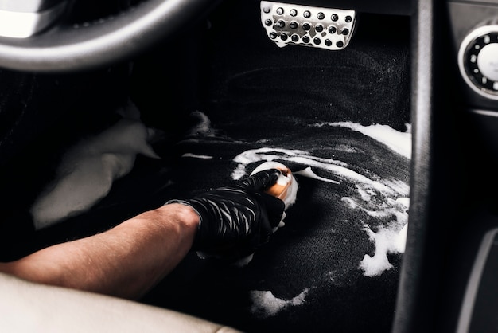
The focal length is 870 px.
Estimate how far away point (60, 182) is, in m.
1.239
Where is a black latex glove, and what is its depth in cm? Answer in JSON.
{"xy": [237, 216], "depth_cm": 111.6}
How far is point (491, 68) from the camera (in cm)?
74.1
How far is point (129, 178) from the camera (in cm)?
128.6
